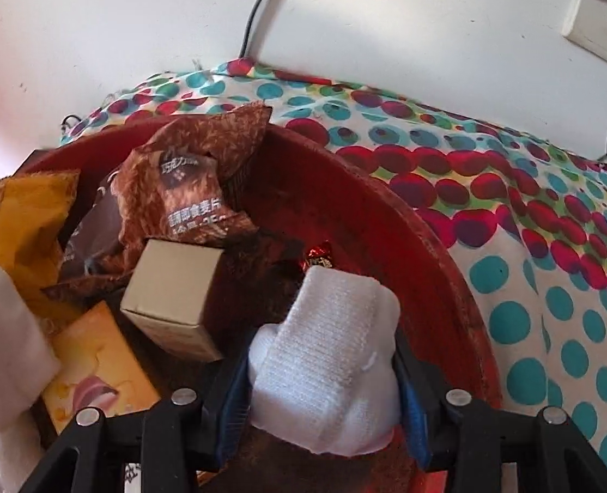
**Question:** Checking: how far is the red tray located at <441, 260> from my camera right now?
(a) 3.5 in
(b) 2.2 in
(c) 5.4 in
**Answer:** c

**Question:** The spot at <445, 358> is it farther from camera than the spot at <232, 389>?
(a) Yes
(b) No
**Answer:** a

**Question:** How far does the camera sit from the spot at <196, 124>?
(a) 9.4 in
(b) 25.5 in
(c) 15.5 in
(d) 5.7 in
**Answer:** d

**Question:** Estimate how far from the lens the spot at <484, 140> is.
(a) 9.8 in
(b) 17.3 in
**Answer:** a

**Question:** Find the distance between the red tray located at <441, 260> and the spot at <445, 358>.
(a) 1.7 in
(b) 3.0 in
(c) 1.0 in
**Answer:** a

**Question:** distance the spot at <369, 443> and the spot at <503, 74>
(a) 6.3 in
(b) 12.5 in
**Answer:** b

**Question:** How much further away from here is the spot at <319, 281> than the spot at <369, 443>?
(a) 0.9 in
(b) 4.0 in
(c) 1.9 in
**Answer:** a

